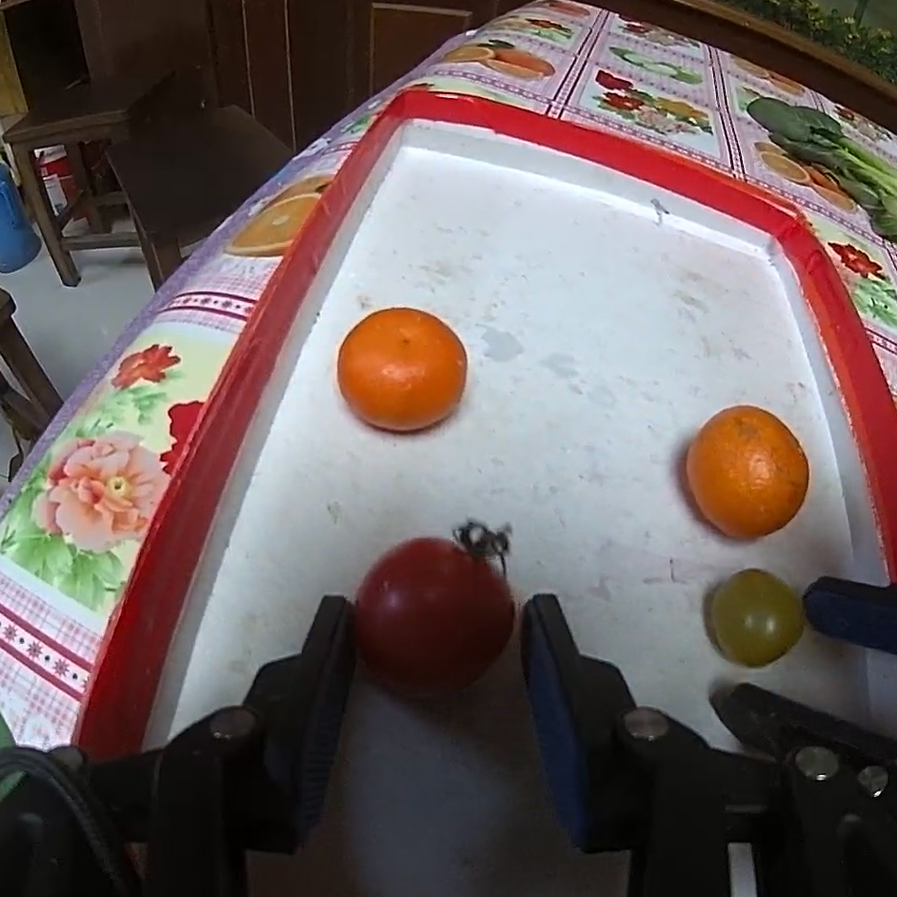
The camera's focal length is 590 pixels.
- The red tomato less wide than 0.07m? Return JSON.
- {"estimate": true}
- Out of the red-rimmed white tray and the blue bottle, which is closer in? Return JSON.
- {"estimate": "red-rimmed white tray"}
- which one closer to camera, the green grape or the red tomato? Return JSON.
- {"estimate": "red tomato"}
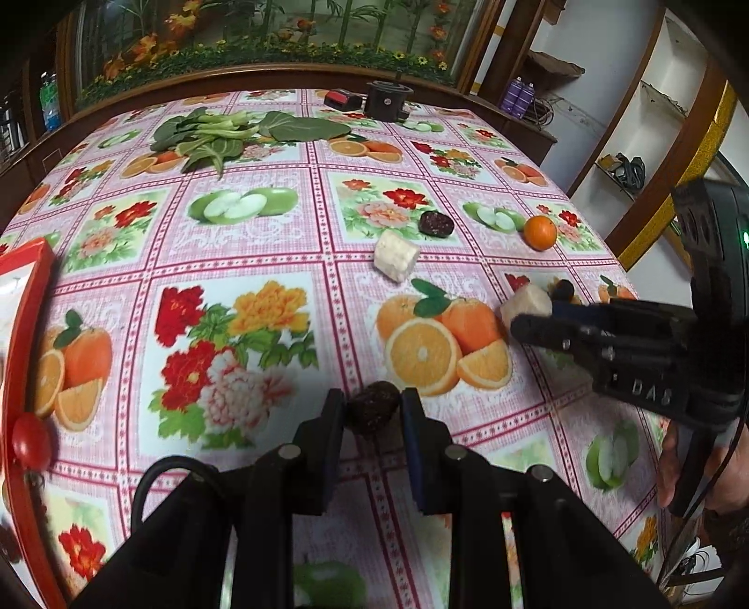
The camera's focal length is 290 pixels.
- Out of the fruit-and-flower printed plastic tablecloth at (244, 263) and the dark wrinkled dried fruit, which is closer in? Return JSON.
- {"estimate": "dark wrinkled dried fruit"}
